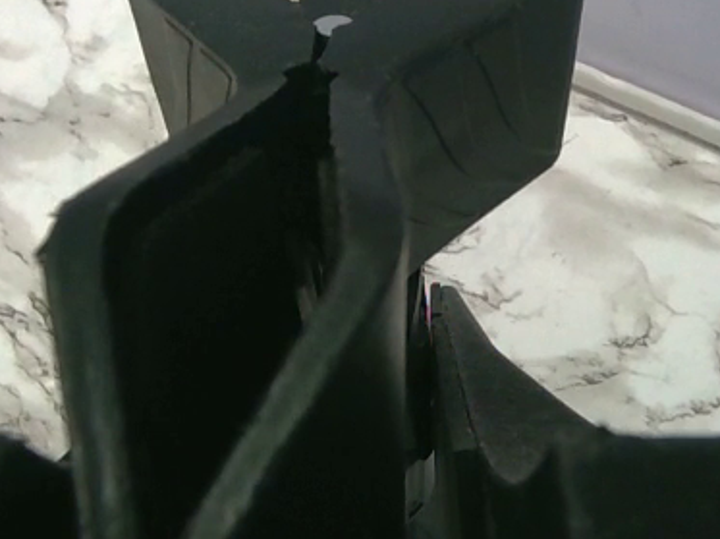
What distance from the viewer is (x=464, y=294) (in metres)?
0.303

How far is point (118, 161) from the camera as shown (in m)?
0.336

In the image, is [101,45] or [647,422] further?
[101,45]

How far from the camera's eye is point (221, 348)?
68 mm

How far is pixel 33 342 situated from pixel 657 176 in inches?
10.45

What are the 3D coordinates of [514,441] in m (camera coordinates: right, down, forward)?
(0.015, 0.017, 0.074)

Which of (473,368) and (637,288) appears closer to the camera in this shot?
(473,368)

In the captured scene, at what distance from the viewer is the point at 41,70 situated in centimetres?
35.8

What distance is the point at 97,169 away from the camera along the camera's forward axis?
33.6 centimetres

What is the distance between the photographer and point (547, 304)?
0.299 metres

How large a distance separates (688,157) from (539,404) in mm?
269

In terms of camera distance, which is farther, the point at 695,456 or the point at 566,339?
the point at 566,339

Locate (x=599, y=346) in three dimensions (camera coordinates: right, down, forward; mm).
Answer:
(93, 30, 292)

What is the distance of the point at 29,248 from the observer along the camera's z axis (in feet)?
1.066

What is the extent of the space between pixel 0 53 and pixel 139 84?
0.239ft

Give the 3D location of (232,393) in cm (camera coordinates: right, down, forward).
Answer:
(-1.1, 1.1, 7.0)

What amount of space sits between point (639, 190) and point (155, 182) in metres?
0.290

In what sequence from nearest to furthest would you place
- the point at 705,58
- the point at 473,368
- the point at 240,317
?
the point at 240,317 → the point at 473,368 → the point at 705,58

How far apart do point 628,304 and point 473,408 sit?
0.231 meters

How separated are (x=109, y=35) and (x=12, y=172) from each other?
81 mm

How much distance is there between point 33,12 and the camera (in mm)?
371

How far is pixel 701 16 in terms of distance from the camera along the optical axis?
0.961 feet

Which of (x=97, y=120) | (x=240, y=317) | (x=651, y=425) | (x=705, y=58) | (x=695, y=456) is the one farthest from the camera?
(x=97, y=120)
